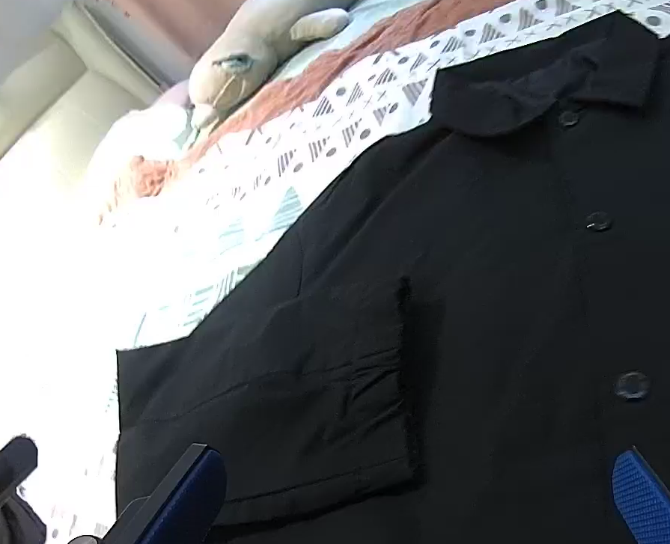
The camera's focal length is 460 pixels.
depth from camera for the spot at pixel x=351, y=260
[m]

0.348 m

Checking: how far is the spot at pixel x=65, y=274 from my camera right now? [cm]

104.8 cm

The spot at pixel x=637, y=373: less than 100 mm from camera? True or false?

false

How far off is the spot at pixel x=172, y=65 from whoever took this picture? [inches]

57.4 in

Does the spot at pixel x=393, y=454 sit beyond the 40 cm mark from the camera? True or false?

false

